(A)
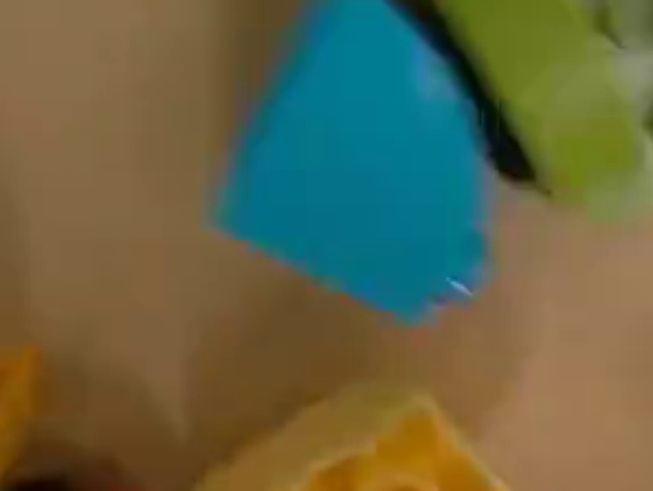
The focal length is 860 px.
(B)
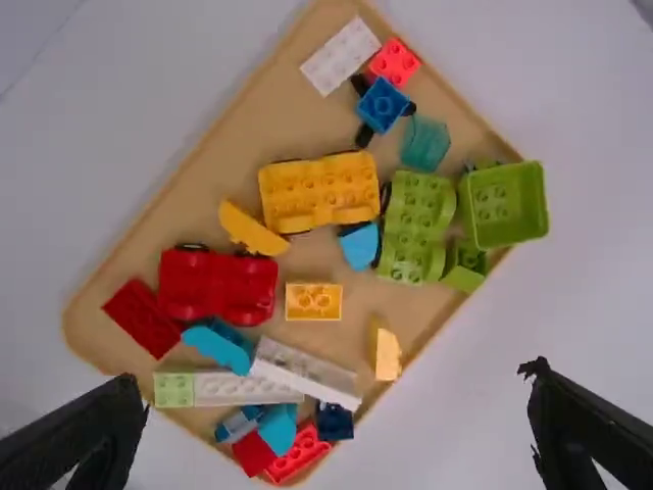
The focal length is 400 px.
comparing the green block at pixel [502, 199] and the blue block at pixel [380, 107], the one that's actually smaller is the blue block.
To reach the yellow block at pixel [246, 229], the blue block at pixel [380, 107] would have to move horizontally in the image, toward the left.
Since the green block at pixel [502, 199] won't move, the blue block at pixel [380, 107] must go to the right in the image to meet it.
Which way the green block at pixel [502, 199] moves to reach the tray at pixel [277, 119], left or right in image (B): left.
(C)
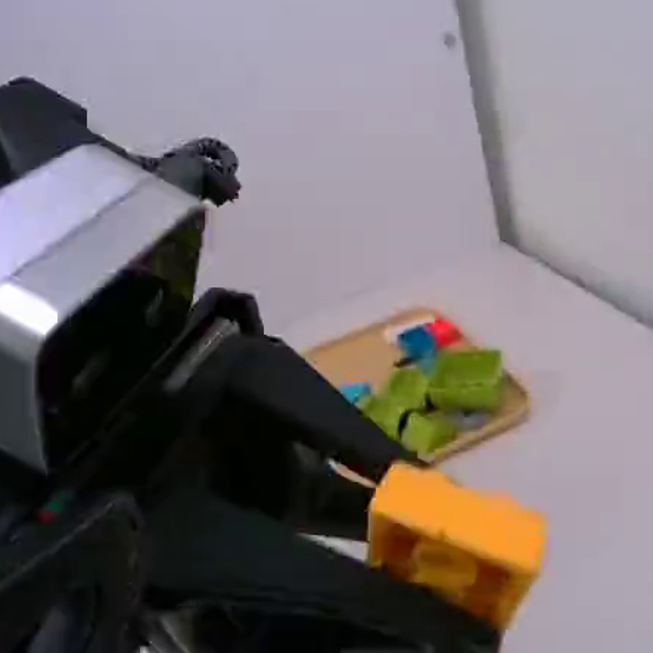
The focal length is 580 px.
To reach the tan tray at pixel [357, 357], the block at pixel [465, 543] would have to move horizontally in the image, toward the left.
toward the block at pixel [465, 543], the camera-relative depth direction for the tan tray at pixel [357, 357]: closer
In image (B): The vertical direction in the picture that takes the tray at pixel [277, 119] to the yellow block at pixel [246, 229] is down.
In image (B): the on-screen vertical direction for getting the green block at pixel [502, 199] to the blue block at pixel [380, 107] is up
